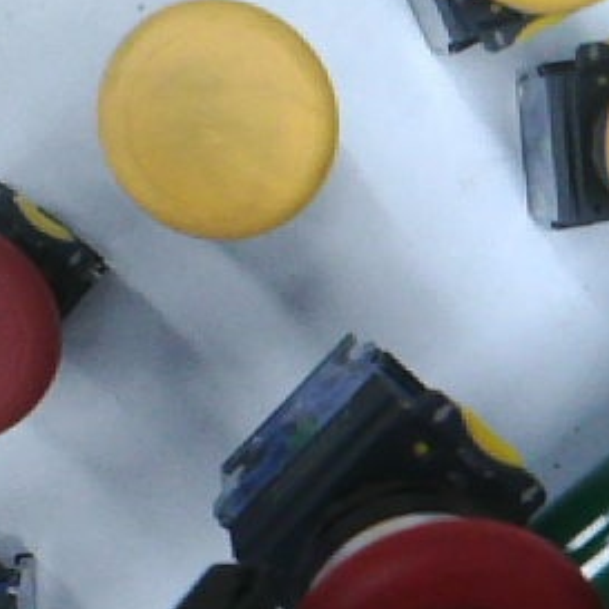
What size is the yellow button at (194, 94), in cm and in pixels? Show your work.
Real size ≈ 3.7 cm
Opposite edges: (132, 32), (304, 204)
Apparent size = √((304 - 132)² + (204 - 32)²) = 243 px
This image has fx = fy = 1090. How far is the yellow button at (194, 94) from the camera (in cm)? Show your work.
Depth = focal length × real size / apparent size = 1090 × 3.7 / 243 = 16.6 cm
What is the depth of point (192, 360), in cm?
25.8
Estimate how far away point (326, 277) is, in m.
0.259
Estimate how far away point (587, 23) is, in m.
0.256
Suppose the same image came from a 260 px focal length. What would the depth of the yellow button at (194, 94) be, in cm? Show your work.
Depth = focal length × real size / apparent size = 260 × 3.7 / 243 = 4.0 cm
